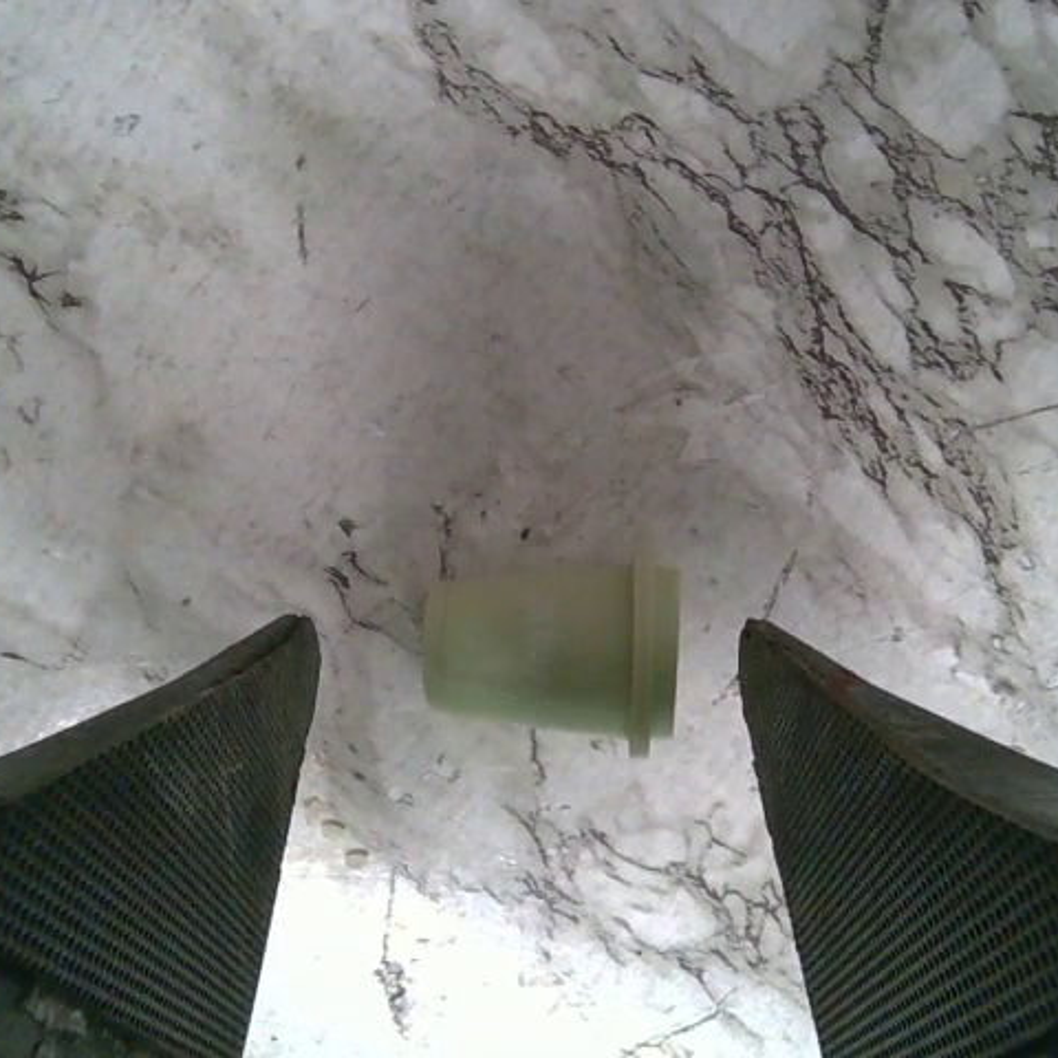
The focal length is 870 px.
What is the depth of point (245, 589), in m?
0.164
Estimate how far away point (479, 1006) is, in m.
0.174
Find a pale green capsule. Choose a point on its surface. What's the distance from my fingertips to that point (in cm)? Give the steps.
Where the fingertips would meet: pixel (498, 636), depth ≈ 15.0 cm
Pale green capsule: pixel (547, 653), depth ≈ 13.9 cm
Forward = object depth - fingertip depth = 13.9 - 15.0 = -1.1 cm
Right of the fingertips ≈ 0.8 cm
Down from the fingertips ≈ 0.2 cm
Distance = sqrt(forward^2 + right^2 + down^2) = sqrt((-1.1)^2 + 0.8^2 + 0.2^2) = 1.4 cm
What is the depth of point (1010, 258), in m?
0.172
